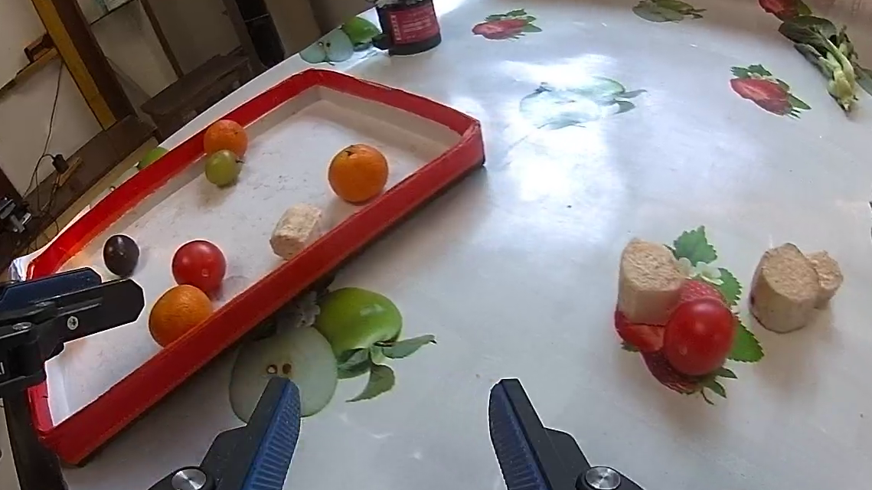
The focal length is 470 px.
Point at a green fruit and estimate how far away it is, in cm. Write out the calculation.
Location: (355, 319)
Opposite edges: (318, 330), (394, 305)
Size in pixels = sqrt((394 - 318)^2 + (330 - 305)^2) = 80 px
Actual size ≈ 3.9 cm
Depth = focal length * actual size / size in pixels = 470 * 3.9 / 80 = 22.9 cm
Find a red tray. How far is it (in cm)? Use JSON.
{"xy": [92, 426], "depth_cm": 18.2}
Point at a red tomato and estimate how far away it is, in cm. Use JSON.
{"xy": [700, 333], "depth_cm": 15.1}
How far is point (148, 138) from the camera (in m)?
1.613
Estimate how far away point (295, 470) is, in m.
0.183
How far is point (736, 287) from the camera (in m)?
0.183
